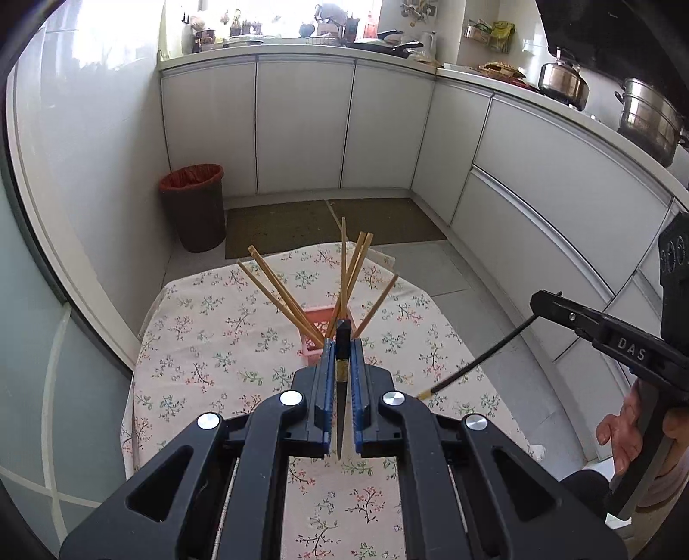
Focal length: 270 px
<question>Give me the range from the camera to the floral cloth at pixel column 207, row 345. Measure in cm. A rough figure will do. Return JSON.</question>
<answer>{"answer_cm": 42}</answer>
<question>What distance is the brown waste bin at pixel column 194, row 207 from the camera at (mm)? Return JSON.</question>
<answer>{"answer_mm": 811}</answer>
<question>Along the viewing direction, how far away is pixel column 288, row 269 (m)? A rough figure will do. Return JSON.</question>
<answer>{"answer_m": 0.55}</answer>
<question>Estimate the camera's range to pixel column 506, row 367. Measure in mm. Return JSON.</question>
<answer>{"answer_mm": 737}</answer>
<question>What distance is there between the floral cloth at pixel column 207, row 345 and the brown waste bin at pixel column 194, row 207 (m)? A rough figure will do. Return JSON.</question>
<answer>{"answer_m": 0.62}</answer>
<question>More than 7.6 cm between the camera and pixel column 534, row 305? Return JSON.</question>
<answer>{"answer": true}</answer>
